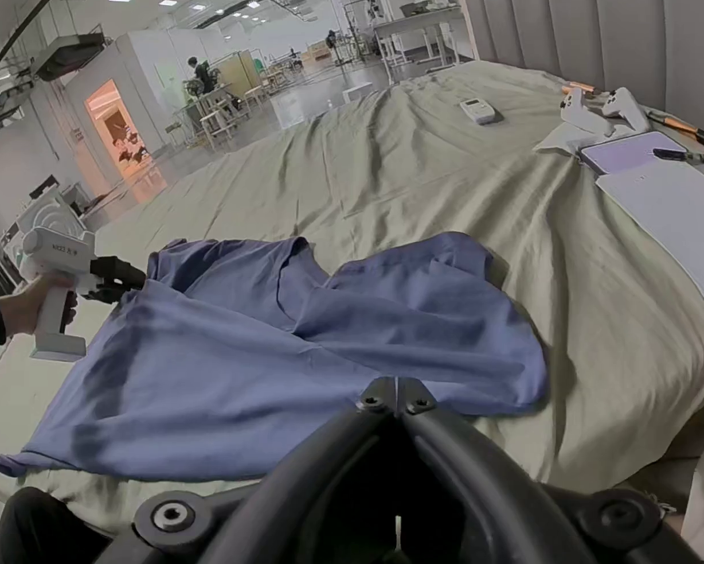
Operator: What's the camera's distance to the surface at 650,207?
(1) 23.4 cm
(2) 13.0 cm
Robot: 1
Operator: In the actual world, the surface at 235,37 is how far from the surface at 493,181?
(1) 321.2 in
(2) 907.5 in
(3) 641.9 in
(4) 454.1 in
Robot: 1
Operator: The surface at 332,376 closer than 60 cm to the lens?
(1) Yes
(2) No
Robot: 1
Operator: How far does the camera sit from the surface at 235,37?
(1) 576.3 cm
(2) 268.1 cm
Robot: 1
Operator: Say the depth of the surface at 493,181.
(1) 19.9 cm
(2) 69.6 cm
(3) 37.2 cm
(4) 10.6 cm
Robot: 3
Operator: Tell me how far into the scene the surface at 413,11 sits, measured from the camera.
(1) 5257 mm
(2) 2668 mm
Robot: 2
